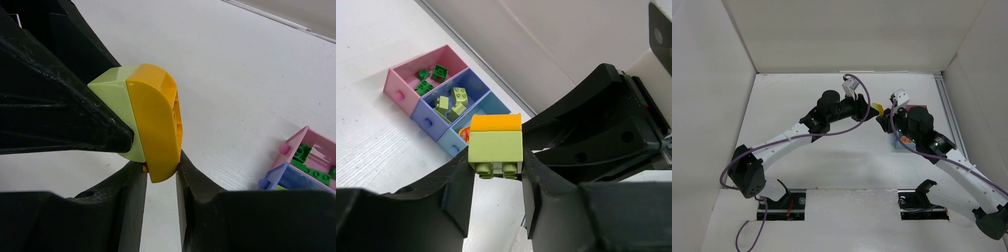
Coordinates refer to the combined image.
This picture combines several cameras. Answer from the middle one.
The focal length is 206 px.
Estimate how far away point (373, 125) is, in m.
0.377
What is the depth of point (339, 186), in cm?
31.0
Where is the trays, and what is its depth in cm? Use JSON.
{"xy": [395, 89], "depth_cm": 39.3}
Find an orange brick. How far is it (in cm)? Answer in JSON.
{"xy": [495, 122], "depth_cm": 12.6}
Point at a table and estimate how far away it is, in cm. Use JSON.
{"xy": [373, 152], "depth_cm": 35.7}
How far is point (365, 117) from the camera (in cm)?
37.5
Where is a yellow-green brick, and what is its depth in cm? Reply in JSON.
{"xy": [495, 147], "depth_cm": 11.8}
